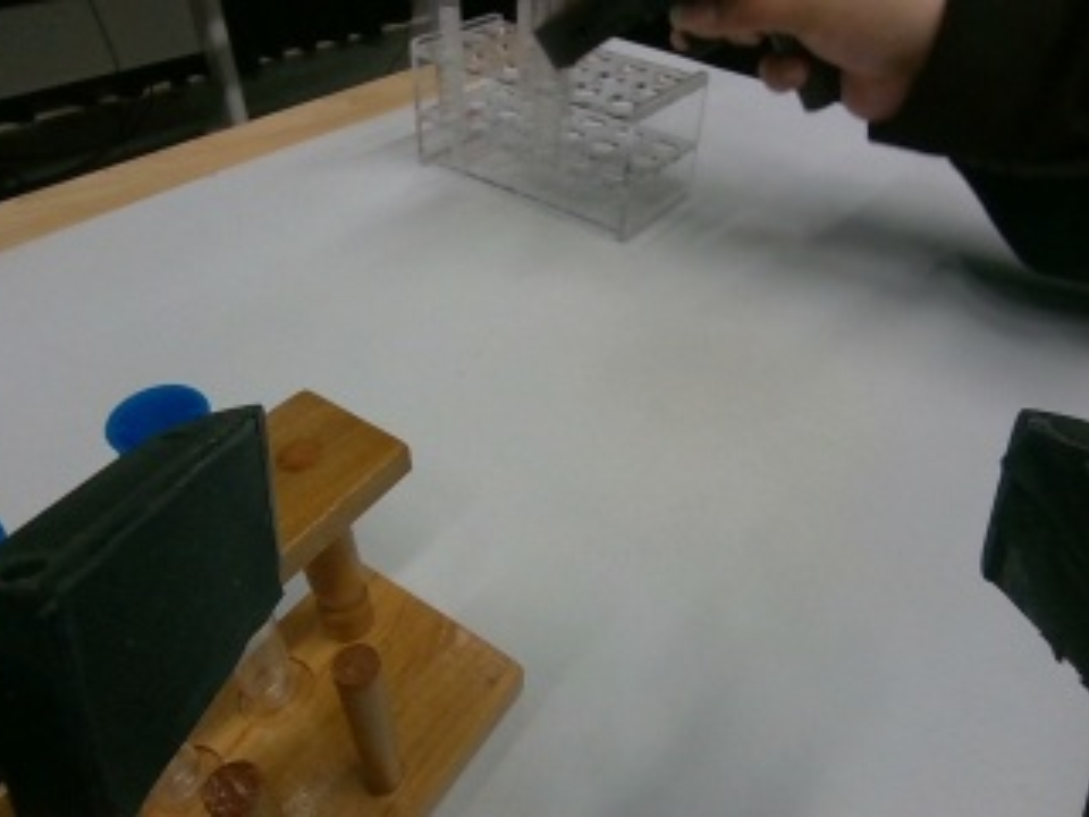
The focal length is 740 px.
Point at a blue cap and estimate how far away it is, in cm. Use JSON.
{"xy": [168, 403], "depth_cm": 11.9}
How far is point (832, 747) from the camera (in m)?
0.211
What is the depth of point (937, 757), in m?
0.210
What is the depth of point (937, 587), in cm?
25.3
